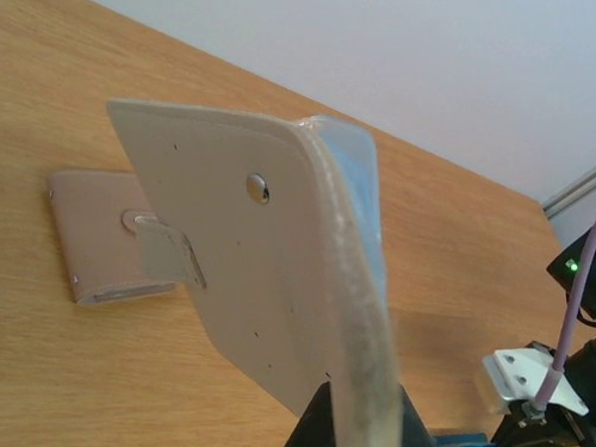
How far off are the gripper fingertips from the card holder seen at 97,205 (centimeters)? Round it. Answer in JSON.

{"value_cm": 33}

